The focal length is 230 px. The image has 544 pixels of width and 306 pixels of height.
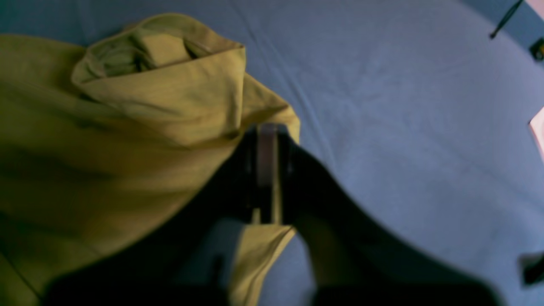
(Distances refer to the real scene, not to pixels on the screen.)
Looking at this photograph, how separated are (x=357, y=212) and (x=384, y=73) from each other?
203mm

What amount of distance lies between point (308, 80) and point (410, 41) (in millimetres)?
115

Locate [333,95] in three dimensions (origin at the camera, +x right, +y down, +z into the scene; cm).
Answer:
(5.6, -5.4, 21.6)

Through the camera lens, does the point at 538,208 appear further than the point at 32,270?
Yes

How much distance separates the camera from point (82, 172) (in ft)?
0.598

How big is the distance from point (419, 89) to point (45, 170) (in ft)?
1.096

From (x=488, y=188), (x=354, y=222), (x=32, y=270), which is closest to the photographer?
(x=354, y=222)

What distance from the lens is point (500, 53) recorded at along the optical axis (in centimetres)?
24.3

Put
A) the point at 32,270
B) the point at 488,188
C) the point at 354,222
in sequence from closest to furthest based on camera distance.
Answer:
the point at 354,222, the point at 32,270, the point at 488,188

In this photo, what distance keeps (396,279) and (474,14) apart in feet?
1.071

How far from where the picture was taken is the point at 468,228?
0.704 feet

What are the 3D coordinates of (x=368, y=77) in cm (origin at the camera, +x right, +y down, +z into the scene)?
(9.1, -7.2, 22.2)

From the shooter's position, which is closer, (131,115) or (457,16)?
(131,115)

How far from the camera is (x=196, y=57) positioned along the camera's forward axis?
20.1 centimetres

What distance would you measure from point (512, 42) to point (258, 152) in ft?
1.078

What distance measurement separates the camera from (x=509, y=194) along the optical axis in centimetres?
22.4

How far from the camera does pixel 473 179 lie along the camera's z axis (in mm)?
221

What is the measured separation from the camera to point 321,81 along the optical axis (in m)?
0.217

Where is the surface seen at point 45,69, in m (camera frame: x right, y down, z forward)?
(-0.190, -0.070, 0.191)

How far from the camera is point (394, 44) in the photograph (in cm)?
23.0

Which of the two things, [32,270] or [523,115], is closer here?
[32,270]

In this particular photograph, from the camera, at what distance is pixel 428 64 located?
0.758 ft

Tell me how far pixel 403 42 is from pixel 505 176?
166 millimetres
